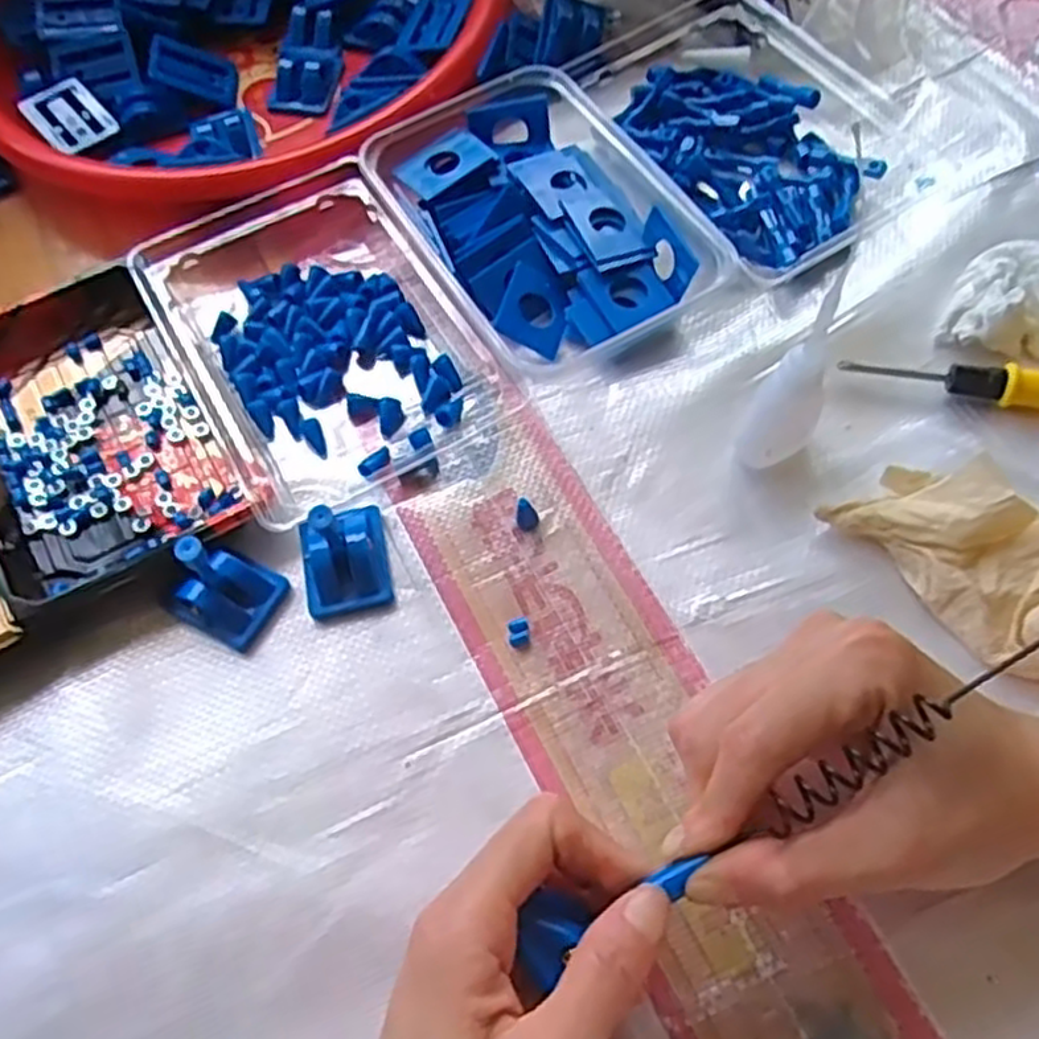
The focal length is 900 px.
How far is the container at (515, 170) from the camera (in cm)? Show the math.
Edge pixels: (447, 100), (637, 344)
Physical size ≈ 14.5 cm
Apparent size = sqrt((637 - 447)^2 + (344 - 100)^2) = 309 px
Depth = focal length * physical size / apparent size = 900 * 14.5 / 309 = 42.2 cm
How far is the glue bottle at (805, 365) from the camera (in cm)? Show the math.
Edge pixels: (850, 252), (752, 470)
Physical size ≈ 8.9 cm
Apparent size = sqrt((850 - 752)^2 + (470 - 252)^2) = 239 px
Depth = focal length * physical size / apparent size = 900 * 8.9 / 239 = 33.5 cm
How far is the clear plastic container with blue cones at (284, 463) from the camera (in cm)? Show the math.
Edge pixels: (301, 177), (458, 480)
Physical size ≈ 15.4 cm
Apparent size = sqrt((458 - 301)^2 + (480 - 177)^2) = 341 px
Depth = focal length * physical size / apparent size = 900 * 15.4 / 341 = 40.6 cm
